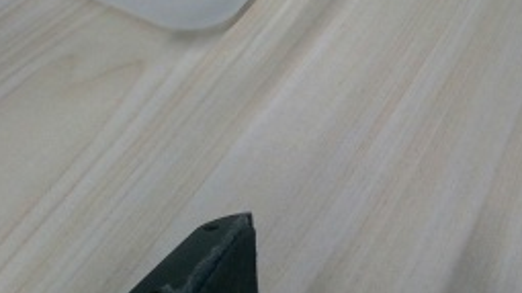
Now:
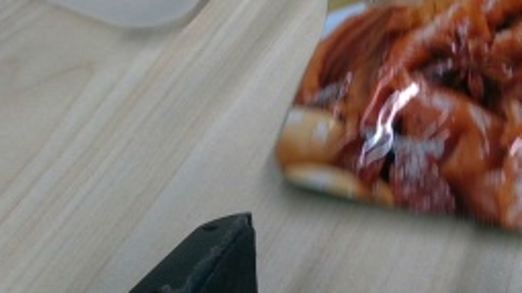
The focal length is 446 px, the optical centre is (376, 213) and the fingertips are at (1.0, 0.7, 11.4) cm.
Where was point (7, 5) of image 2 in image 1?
[66, 6]
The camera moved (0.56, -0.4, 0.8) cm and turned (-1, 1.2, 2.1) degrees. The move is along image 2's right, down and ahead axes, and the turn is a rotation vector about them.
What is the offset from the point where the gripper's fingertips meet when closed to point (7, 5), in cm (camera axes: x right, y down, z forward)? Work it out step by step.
In image 1: (66, 6)
Lens distortion: small
With the camera's turn undone = (66, 6) rotated by (1, -1.2, -2.1) degrees = (42, 5)
Parallax in x = 42 - 7 = 35 px
Pixels from centre = 42 - 376 = -334 px
Depth = (focal length * move right - pixels from centre * move ahead) / parallax = (446 * 0.56 - (-334) * 0.8) / 35 = (249.76 - (-267.2)) / 35 = 516.96 / 35 = 14.8 cm
Right of the camera ~ -12.4 cm
Down from the camera ~ -7.0 cm
Offset = (right, down, depth) - fingertips = (-12.4, -7.0, 14.8) - (1.0, 0.7, 11.4) = (-13.4, -7.7, 3.4) cm
Between the fingers? no
